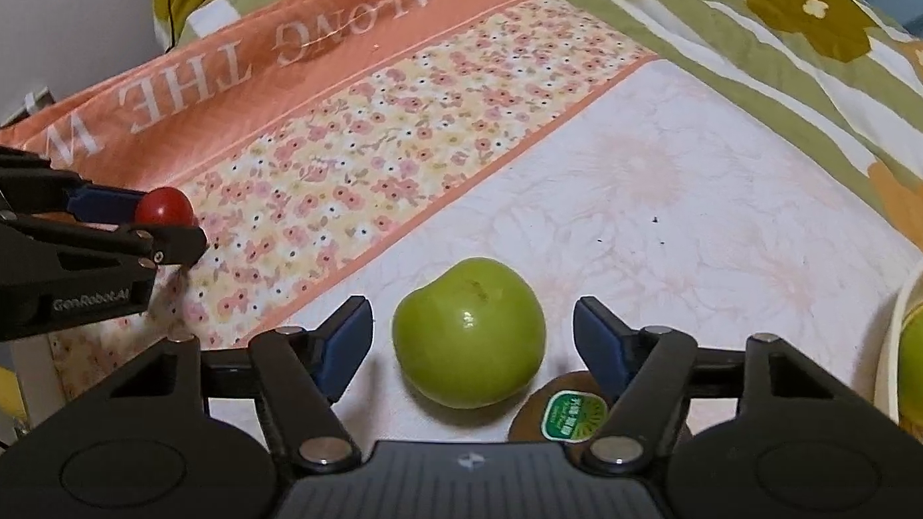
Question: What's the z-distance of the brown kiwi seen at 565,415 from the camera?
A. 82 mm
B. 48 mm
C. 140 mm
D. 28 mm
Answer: C. 140 mm

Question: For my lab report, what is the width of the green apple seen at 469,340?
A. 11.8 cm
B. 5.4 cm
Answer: B. 5.4 cm

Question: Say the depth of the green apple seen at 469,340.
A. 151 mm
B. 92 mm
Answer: A. 151 mm

